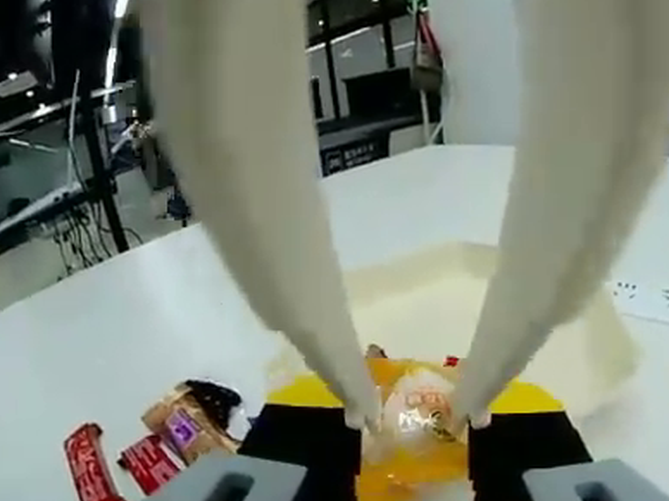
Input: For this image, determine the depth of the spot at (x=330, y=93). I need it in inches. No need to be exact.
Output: Roughly 158 inches.
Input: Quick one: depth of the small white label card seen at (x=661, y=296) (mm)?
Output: Roughly 191 millimetres.
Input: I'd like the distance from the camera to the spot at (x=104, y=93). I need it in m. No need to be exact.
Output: Roughly 3.84 metres.
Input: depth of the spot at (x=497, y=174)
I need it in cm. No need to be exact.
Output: Roughly 60 centimetres.
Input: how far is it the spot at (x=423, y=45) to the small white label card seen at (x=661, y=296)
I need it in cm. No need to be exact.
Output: Roughly 247 centimetres.
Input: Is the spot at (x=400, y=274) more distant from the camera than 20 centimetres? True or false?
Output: True.
